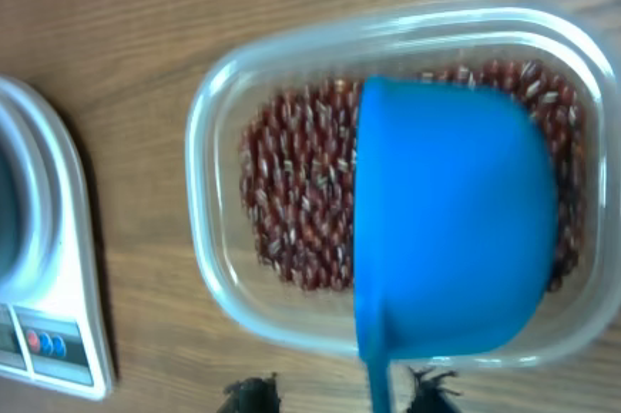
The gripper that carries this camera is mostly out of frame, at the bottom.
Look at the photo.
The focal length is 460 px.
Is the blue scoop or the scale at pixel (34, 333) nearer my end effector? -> the blue scoop
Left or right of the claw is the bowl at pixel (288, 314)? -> left
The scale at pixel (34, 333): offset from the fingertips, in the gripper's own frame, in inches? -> left by 9.1 in, down by 5.3 in, forward by 7.9 in
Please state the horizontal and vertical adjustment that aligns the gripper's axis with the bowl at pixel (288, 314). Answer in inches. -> left by 1.0 in, down by 1.4 in
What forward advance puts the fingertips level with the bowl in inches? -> 3.4 in
